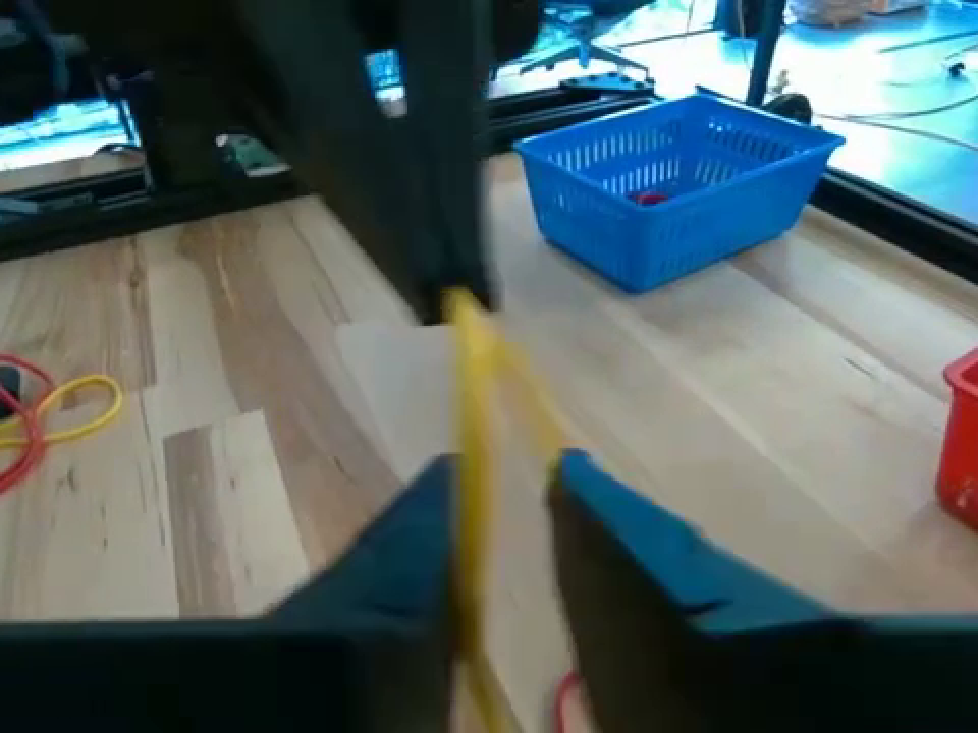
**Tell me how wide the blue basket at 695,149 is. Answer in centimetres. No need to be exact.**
Something like 17 cm.

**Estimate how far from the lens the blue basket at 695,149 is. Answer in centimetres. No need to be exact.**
Estimated at 44 cm.

